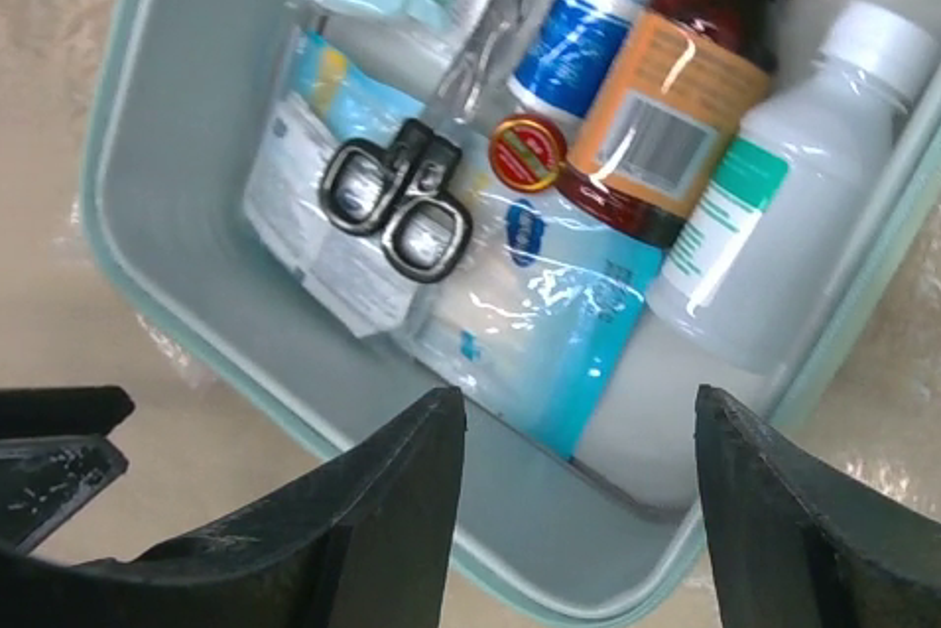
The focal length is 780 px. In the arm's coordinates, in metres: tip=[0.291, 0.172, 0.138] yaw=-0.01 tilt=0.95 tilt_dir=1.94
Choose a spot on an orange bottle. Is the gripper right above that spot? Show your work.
Orange bottle: pixel (695, 62)
Where the gripper would land: (750, 360)
Offset right in the picture ~ -0.001 m
Offset up in the picture ~ 0.085 m
Picture right, in the arm's axes = (cos(yaw), sin(yaw)) = (cos(-0.01), sin(-0.01)) = (1.000, -0.010)
Picture up, in the arm's axes = (-sin(yaw), cos(yaw)) = (0.010, 1.000)
Move = offset right * picture right + offset up * picture up = -0.001 * (1.000, -0.010) + 0.085 * (0.010, 1.000) = (0.000, 0.085) m
Goal = tip + move = (0.291, 0.172) + (0.000, 0.085) = (0.291, 0.257) m
Distance to move = sqrt(0.000**2 + 0.085**2) = 0.085 m
Lined up (within 0.02 m)? 0.085 >= 0.02, so no
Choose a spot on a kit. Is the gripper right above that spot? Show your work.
Kit: pixel (573, 123)
Where the gripper would land: (750, 360)
Offset right in the picture ~ -0.048 m
Offset up in the picture ~ 0.077 m
Picture right, in the arm's axes = (cos(yaw), sin(yaw)) = (cos(-0.01), sin(-0.01)) = (1.000, -0.010)
Picture up, in the arm's axes = (-sin(yaw), cos(yaw)) = (0.010, 1.000)
Move = offset right * picture right + offset up * picture up = -0.048 * (1.000, -0.010) + 0.077 * (0.010, 1.000) = (-0.047, 0.077) m
Goal = tip + move = (0.291, 0.172) + (-0.047, 0.077) = (0.244, 0.249) m
Distance to move = sqrt((-0.047)**2 + 0.077**2) = 0.090 m
Lined up (within 0.02 m)? 0.090 >= 0.02, so no
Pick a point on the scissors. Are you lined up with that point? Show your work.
Scissors: pixel (376, 189)
Where the gripper would land: (750, 360)
Offset right in the picture ~ -0.121 m
Offset up in the picture ~ 0.059 m
Picture right, in the arm's axes = (cos(yaw), sin(yaw)) = (cos(-0.01), sin(-0.01)) = (1.000, -0.010)
Picture up, in the arm's axes = (-sin(yaw), cos(yaw)) = (0.010, 1.000)
Move = offset right * picture right + offset up * picture up = -0.121 * (1.000, -0.010) + 0.059 * (0.010, 1.000) = (-0.120, 0.060) m
Goal = tip + move = (0.291, 0.172) + (-0.120, 0.060) = (0.171, 0.232) m
Distance to move = sqrt((-0.120)**2 + 0.060**2) = 0.134 m
Lined up (within 0.02 m)? 0.134 >= 0.02, so no
